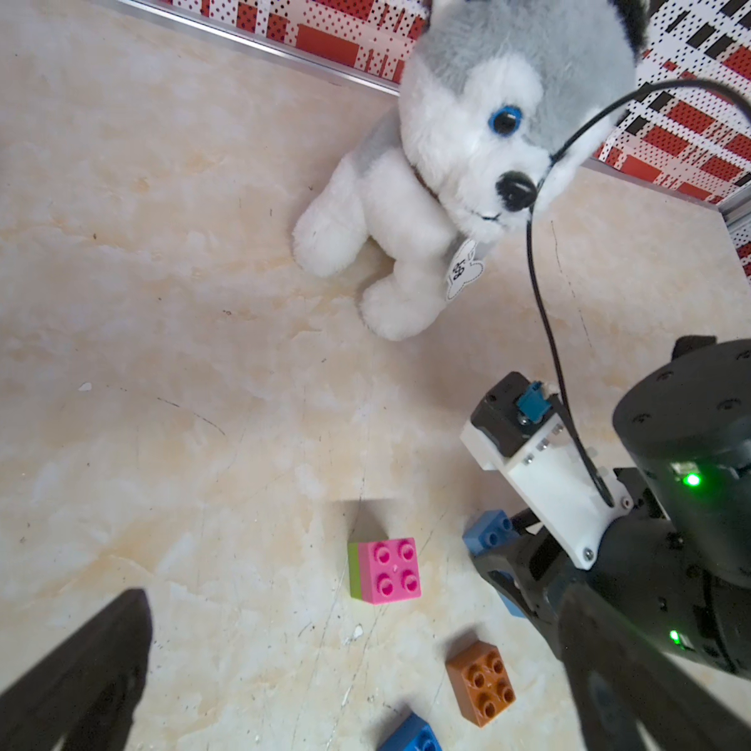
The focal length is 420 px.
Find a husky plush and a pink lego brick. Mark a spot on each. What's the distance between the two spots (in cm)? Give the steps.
Husky plush: at (515, 69), depth ≈ 18.7 cm
Pink lego brick: at (390, 574), depth ≈ 24.9 cm
Difference across the image ≈ 24.3 cm
Depth difference = 24.9 - 18.7 = 6.2 cm
Total distance = √(difference across the image² + depth difference²) = √(24.3² + 6.2²) = 25.1 cm
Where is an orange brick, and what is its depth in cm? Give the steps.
Position in the image: (477, 671)
Edges: (455, 693), (507, 674)
Apparent size = √((507 - 455)² + (693 - 674)²) = 55 px
Real size ≈ 3.6 cm
Depth = focal length · real size / apparent size = 420 · 3.6 / 55 = 27.5 cm
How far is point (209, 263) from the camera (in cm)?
31.3
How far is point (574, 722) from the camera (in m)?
0.301
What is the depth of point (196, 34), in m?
0.381
